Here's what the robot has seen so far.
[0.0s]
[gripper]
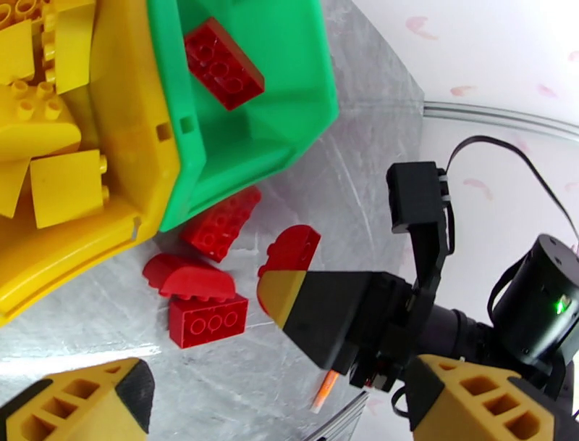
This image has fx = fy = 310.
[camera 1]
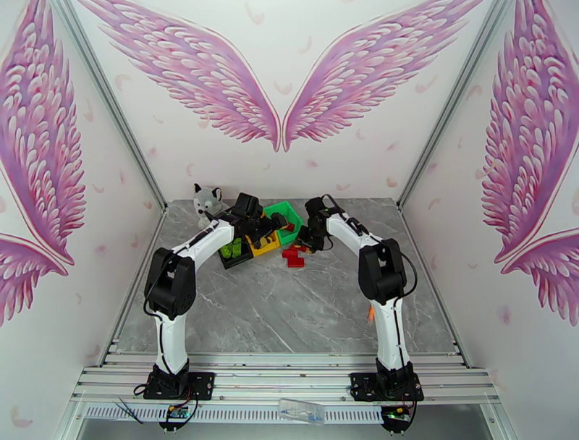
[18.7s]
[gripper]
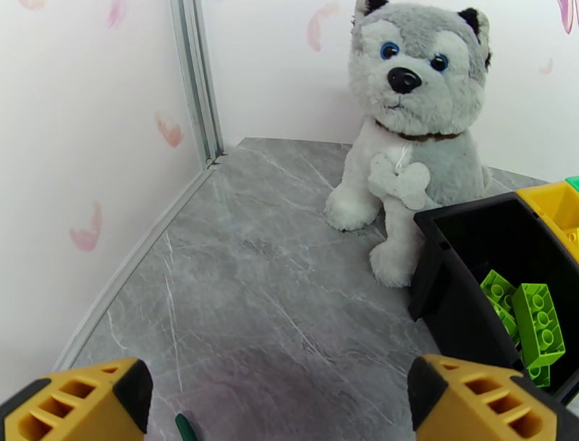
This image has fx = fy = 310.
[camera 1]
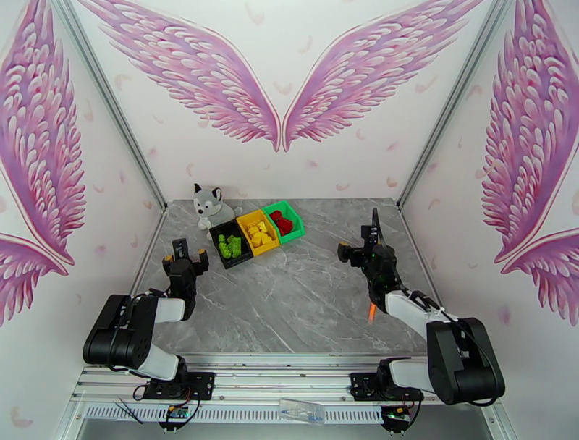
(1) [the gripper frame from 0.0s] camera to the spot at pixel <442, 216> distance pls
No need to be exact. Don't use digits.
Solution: Seventeen centimetres.
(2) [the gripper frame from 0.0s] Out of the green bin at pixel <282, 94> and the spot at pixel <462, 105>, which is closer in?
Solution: The green bin at pixel <282, 94>.
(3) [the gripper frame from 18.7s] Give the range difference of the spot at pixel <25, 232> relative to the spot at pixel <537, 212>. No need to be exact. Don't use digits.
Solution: Three centimetres.
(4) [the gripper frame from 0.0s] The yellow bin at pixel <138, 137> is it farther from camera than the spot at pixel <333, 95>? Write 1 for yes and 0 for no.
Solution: 0
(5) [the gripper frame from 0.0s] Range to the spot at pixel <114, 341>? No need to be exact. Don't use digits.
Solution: Eighteen centimetres.
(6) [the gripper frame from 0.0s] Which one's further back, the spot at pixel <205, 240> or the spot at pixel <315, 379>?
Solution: The spot at pixel <315, 379>.
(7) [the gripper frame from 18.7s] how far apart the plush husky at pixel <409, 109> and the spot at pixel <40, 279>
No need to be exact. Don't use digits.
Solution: Thirty-six centimetres.
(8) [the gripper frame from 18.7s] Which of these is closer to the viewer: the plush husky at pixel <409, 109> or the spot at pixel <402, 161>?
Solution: The plush husky at pixel <409, 109>.
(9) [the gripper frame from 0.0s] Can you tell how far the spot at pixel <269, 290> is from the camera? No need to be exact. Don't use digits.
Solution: Nineteen centimetres.
